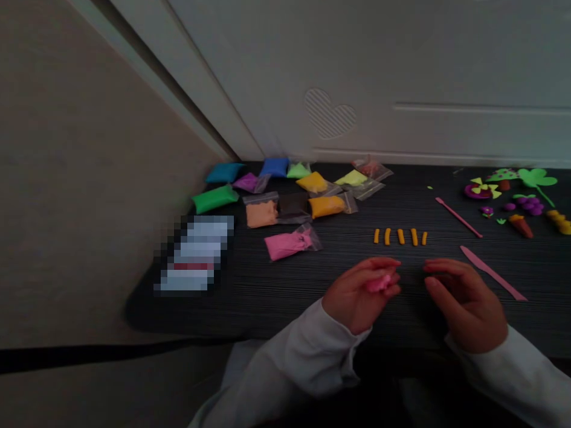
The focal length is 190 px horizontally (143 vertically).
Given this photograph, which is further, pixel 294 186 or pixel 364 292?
pixel 294 186

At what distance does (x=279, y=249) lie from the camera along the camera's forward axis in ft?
0.92

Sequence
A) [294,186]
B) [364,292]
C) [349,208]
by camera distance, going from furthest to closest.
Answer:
[294,186] > [349,208] > [364,292]

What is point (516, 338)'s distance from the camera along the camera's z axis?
11.6cm

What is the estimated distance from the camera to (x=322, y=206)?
30.2 cm

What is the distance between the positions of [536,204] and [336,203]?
0.33m

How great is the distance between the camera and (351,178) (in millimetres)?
335

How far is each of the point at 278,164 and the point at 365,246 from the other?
261 millimetres

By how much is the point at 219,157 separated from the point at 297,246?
0.953ft

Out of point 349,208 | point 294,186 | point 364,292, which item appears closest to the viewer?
point 364,292

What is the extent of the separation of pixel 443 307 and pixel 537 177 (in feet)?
1.23

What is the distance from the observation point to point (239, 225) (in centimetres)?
35.7

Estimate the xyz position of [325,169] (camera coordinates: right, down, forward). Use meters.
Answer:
(0.084, -0.130, 0.409)

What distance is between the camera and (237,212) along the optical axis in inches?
14.40

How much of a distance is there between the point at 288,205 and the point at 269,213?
33 millimetres

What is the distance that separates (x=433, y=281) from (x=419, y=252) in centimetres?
8.8

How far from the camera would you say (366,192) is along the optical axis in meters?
0.30

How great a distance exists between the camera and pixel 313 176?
35.7cm

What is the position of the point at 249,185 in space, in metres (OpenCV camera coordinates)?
(-0.057, -0.065, 0.371)

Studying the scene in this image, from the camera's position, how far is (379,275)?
0.18m

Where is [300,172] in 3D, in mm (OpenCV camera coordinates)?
(29, -103, 372)
